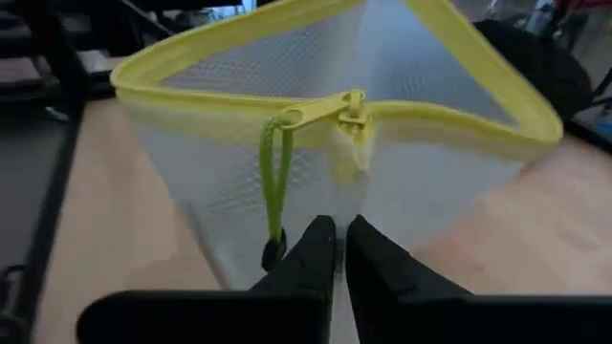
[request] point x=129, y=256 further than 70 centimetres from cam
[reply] no
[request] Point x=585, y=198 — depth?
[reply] 38.3 centimetres
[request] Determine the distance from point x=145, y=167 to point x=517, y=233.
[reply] 45.5 centimetres
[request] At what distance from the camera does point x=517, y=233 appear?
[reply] 34.0 centimetres
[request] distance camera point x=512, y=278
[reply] 30.0 centimetres
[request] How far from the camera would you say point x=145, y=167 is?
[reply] 40.8 centimetres
